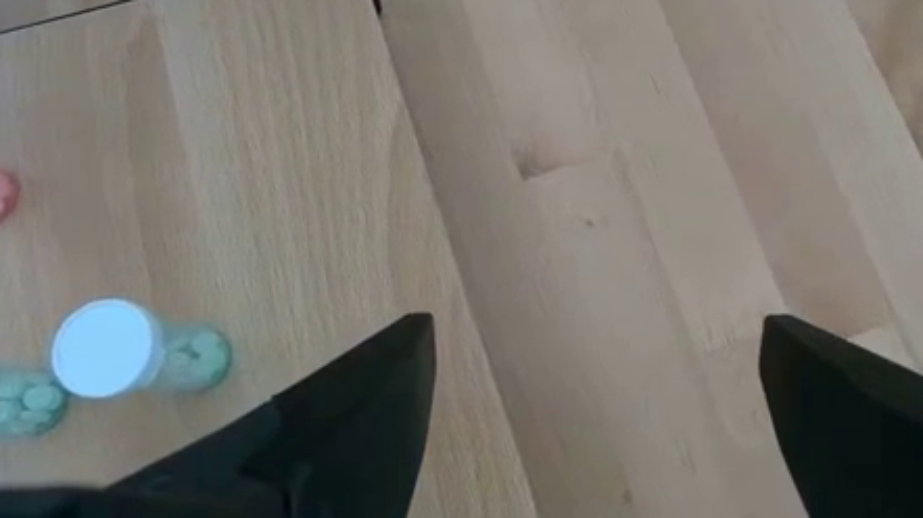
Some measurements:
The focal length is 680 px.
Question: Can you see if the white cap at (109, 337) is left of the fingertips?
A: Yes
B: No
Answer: A: Yes

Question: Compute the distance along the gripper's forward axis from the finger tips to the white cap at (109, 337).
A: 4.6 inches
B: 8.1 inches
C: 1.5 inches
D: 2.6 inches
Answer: D: 2.6 inches

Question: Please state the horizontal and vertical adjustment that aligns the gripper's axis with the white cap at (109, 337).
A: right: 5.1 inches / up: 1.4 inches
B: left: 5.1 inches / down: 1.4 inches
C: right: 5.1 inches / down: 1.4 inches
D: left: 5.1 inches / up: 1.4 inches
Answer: B: left: 5.1 inches / down: 1.4 inches

